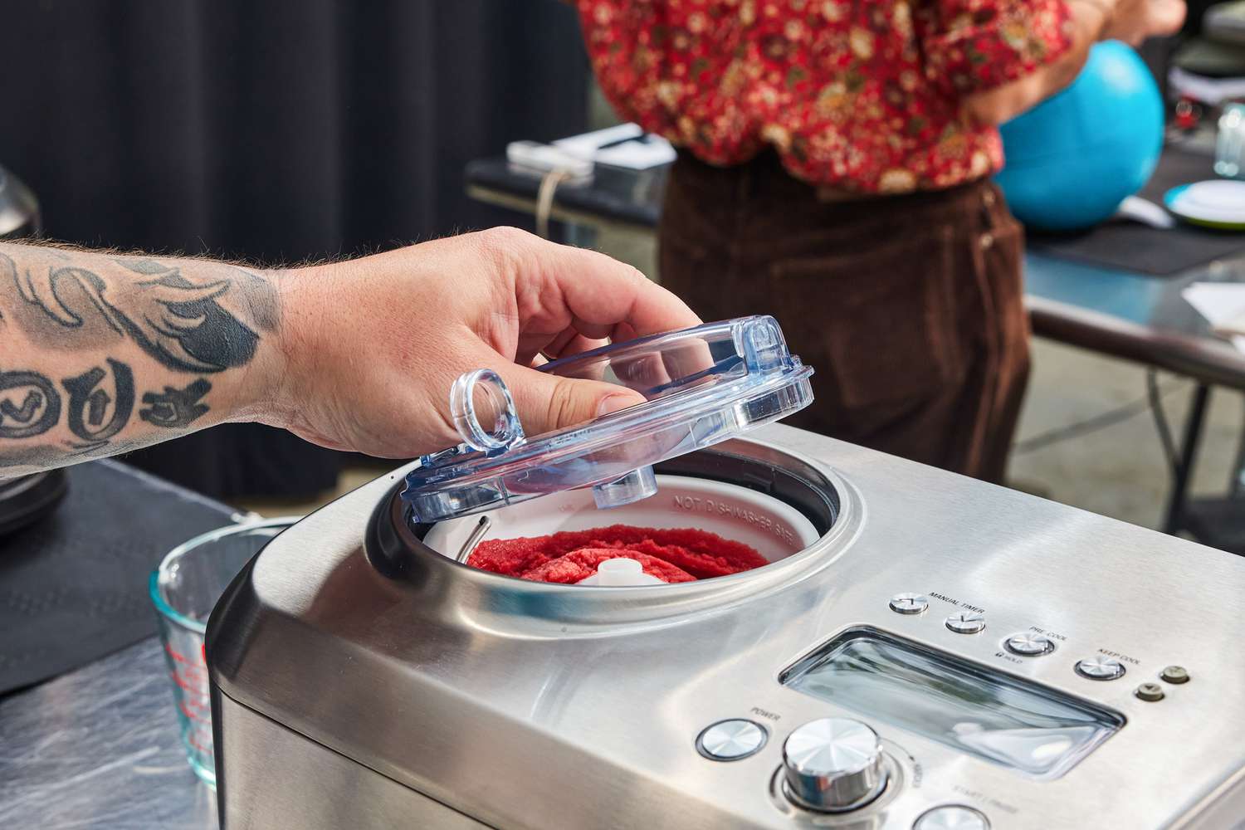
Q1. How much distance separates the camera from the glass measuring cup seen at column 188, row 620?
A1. 0.857 meters.

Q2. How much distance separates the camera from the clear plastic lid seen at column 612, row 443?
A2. 0.753 meters.

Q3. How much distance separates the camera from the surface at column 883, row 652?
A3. 0.738 meters.

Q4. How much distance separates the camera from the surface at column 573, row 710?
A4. 0.716 meters.

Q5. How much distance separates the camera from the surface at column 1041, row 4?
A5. 1.211 meters.

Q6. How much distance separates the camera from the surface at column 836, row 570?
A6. 0.768 meters.

